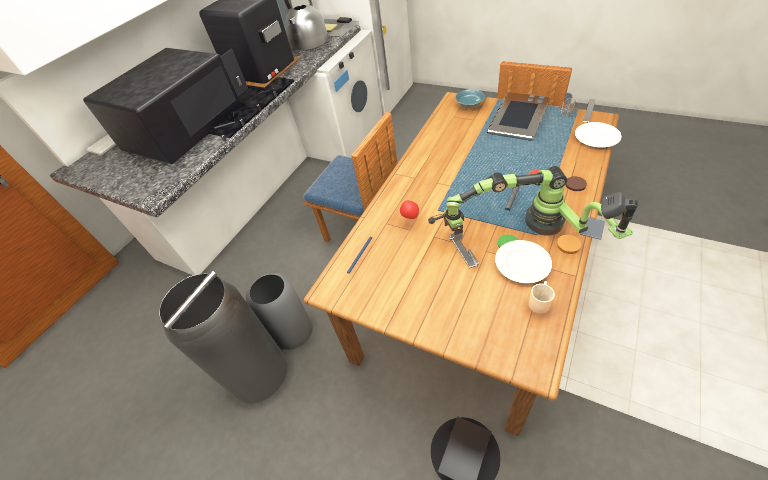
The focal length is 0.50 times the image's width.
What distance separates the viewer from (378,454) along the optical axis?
2.030 m

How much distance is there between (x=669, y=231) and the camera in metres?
2.685

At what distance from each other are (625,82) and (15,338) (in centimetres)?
505.0

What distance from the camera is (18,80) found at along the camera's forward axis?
7.030 feet

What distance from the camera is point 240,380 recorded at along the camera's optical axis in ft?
6.711

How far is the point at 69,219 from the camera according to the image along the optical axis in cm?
275.6

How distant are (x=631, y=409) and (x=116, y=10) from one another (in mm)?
3338

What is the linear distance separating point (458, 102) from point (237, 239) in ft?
6.415

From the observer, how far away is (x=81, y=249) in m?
2.863

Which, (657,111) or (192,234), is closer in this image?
(192,234)

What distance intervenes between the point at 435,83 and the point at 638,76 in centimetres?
187.6

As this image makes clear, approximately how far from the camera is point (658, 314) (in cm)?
231.6

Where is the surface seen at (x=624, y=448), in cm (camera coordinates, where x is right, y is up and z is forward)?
(115.0, -99.7, 191.1)

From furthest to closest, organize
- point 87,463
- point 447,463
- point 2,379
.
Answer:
point 2,379 > point 87,463 > point 447,463

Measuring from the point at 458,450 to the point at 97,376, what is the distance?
88.76 inches

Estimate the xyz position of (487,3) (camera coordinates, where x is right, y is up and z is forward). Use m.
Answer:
(0.911, 2.082, 3.518)

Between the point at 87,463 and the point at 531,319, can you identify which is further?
the point at 87,463

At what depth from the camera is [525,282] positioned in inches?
66.93

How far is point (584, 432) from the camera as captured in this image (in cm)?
197.7

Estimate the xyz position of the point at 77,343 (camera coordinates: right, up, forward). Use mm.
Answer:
(-2078, -702, 2710)

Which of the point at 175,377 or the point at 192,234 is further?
the point at 192,234

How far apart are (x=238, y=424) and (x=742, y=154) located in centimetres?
403.4

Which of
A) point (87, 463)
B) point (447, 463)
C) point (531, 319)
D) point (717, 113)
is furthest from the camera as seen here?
point (717, 113)
